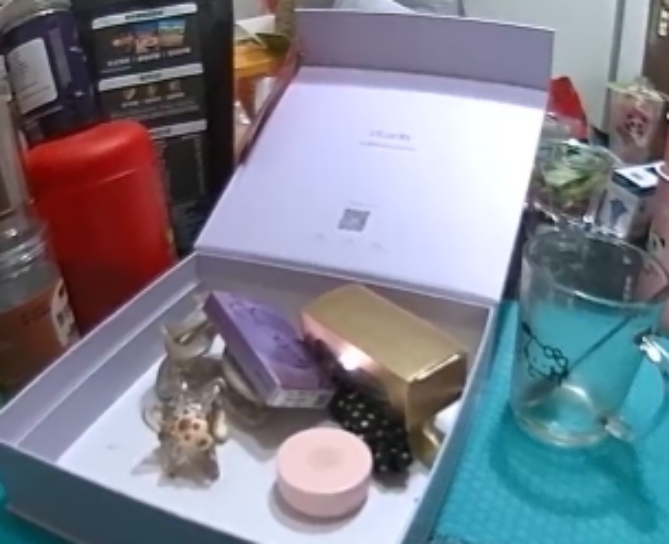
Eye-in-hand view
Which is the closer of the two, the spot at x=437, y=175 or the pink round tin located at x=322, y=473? The pink round tin located at x=322, y=473
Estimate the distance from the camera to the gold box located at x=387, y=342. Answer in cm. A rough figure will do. 35 cm
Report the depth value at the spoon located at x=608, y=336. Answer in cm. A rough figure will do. 31 cm
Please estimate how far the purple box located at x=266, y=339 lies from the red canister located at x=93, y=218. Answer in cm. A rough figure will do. 15 cm
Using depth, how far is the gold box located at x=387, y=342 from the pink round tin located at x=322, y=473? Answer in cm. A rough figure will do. 8 cm
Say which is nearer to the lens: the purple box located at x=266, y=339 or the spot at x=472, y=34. The purple box located at x=266, y=339
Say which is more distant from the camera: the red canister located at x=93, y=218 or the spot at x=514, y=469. The red canister located at x=93, y=218
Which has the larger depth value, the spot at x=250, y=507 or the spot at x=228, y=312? The spot at x=228, y=312
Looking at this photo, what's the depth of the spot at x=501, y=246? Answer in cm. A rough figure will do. 41 cm
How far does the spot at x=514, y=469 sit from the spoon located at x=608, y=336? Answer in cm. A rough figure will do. 9 cm
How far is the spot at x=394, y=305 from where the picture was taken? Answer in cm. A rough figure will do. 38 cm
